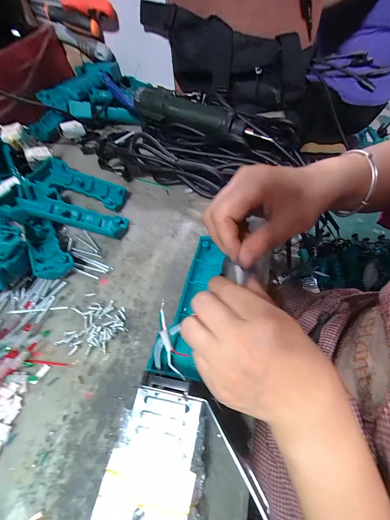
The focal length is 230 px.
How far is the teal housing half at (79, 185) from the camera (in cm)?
36.6
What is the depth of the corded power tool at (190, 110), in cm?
39.3
